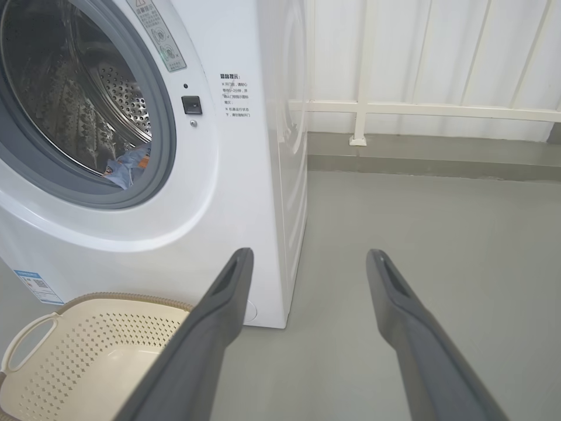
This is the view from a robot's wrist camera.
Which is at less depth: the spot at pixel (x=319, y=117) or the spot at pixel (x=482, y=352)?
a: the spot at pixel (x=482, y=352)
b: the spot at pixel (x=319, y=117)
a
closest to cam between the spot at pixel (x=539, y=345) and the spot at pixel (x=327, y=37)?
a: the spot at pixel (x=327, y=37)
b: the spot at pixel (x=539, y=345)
b
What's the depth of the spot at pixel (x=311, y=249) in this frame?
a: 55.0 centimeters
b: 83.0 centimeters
b
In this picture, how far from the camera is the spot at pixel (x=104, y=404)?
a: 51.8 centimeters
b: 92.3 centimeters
a
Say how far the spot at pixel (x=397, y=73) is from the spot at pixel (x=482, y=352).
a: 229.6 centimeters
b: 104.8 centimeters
b
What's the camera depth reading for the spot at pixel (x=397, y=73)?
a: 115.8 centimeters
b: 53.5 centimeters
a
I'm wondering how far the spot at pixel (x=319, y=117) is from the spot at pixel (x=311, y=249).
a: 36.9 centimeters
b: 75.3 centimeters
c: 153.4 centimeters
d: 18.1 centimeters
b
